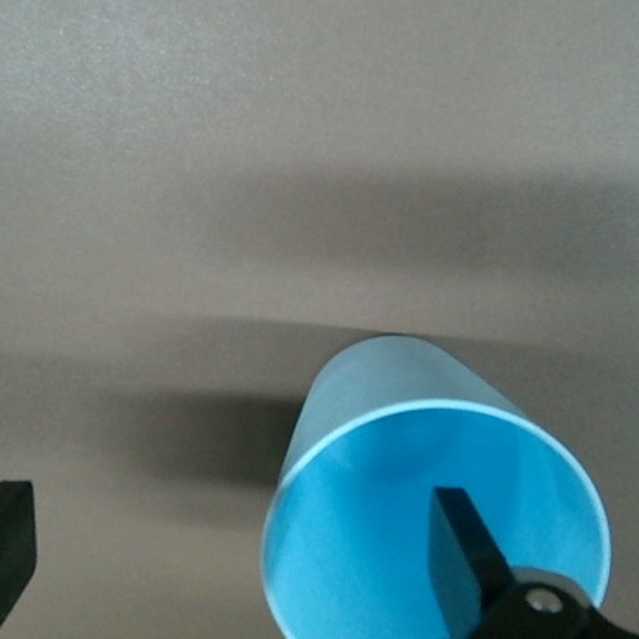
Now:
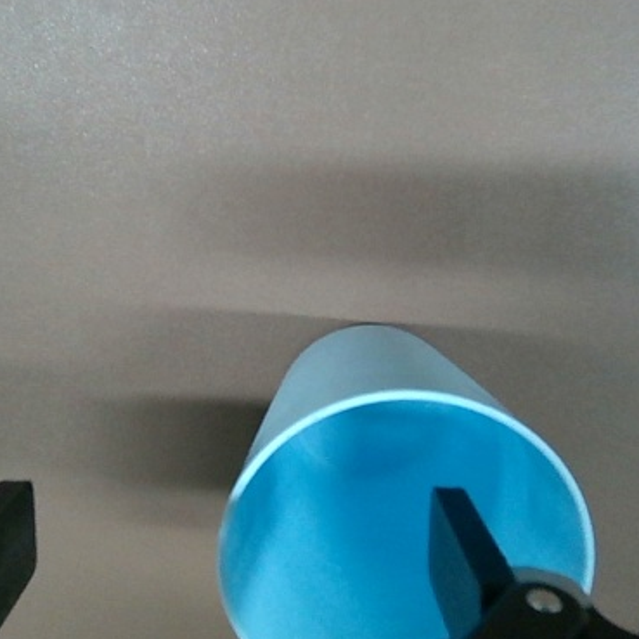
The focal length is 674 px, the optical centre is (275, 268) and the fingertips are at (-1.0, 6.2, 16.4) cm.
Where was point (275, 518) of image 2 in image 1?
[310, 520]
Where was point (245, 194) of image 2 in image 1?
[278, 210]
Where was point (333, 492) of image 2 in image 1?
[360, 496]
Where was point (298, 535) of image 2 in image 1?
[331, 536]
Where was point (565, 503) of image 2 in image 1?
[583, 507]
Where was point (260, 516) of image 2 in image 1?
[297, 519]
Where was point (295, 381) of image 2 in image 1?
[326, 389]
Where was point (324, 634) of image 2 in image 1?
[356, 631]
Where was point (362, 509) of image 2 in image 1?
[386, 510]
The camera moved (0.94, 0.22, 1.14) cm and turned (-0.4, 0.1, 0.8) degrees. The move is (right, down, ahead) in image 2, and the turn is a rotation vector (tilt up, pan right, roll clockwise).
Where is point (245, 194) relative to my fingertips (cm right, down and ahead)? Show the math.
Same point in image 1: (278, 210)
Lens distortion: small
Corrected for the turn = (278, 210) rotated by (0.4, -0.1, -0.8) degrees = (276, 205)
Parallax in x = 276 - 245 = 31 px
Pixels from centre = 276 - 275 = 1 px
Depth = (focal length * move right - pixels from centre * move ahead) / parallax = (674 * 0.94 - 1 * 1.14) / 31 = (633.56 - 1.14) / 31 = 632.42 / 31 = 20.4 cm
Right of the camera = (x - centre x) * depth / focal length = (245 - 275) * 20.4 / 674 = -0.9 cm
Down from the camera = (y - centre y) * depth / focal length = (194 - 268) * 20.4 / 674 = -2.2 cm
Offset = (right, down, depth) - fingertips = (-0.9, -2.2, 20.4) - (-1.0, 6.2, 16.4) = (0.1, -8.4, 4.0) cm
If I closed now, would that point be between the fingertips? no
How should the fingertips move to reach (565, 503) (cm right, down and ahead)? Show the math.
Same point in image 1: (583, 507)
Lens distortion: small
Corrected for the turn = (583, 507) rotated by (0.4, -0.1, -0.8) degrees = (584, 497)
Parallax in x = 584 - 565 = 19 px
Pixels from centre = 584 - 275 = 309 px
Depth = (focal length * move right - pixels from centre * move ahead) / parallax = (674 * 0.94 - 309 * 1.14) / 19 = (633.56 - 352.26) / 19 = 281.3 / 19 = 14.8 cm
Right of the camera = (x - centre x) * depth / focal length = (565 - 275) * 14.8 / 674 = 6.4 cm
Down from the camera = (y - centre y) * depth / focal length = (503 - 268) * 14.8 / 674 = 5.2 cm
Offset = (right, down, depth) - fingertips = (6.4, 5.2, 14.8) - (-1.0, 6.2, 16.4) = (7.4, -1.0, -1.6) cm
If I closed now, would that point be between the fingertips? no
